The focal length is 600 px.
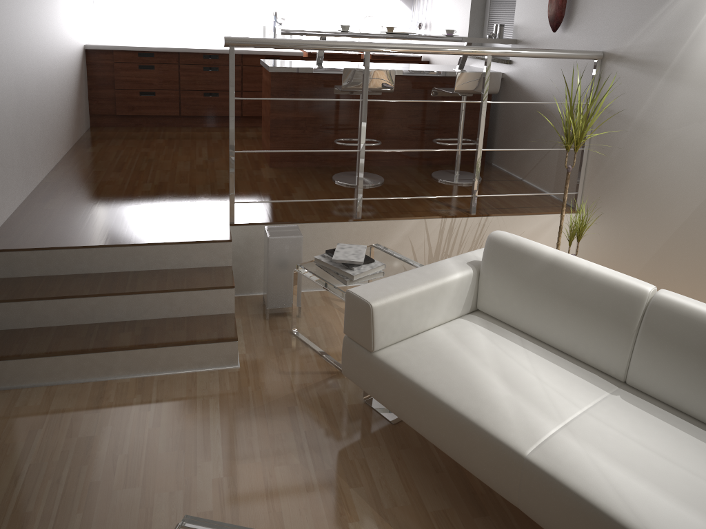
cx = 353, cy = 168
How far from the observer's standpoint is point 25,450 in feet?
7.44

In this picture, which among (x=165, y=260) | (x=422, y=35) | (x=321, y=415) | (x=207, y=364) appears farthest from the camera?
(x=422, y=35)

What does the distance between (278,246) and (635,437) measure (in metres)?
1.90

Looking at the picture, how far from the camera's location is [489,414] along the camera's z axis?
1987 millimetres

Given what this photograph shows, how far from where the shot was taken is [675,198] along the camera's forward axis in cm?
322

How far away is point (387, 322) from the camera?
2.35m

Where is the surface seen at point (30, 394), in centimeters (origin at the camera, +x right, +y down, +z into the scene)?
(-138, 97, 259)

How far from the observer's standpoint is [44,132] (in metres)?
4.20

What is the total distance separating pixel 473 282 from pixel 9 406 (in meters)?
2.03

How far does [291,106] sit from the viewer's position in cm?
467

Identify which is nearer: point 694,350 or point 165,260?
point 694,350

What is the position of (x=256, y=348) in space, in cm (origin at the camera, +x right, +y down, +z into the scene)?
(-49, 90, 303)

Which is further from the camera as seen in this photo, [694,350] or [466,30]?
[466,30]

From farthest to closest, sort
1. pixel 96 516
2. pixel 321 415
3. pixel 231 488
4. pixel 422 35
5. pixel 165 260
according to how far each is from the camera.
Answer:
pixel 422 35, pixel 165 260, pixel 321 415, pixel 231 488, pixel 96 516

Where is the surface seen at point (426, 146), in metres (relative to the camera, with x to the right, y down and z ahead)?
(0.61, -0.18, 5.03)

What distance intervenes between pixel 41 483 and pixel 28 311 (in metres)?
0.92

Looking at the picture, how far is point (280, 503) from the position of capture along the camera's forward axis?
2080 mm

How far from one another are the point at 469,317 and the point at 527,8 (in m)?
2.87

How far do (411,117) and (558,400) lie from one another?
10.2ft

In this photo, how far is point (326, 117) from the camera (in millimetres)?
4756

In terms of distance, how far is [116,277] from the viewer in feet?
10.0

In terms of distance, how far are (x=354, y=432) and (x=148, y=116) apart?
4465mm

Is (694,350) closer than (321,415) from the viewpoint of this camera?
Yes
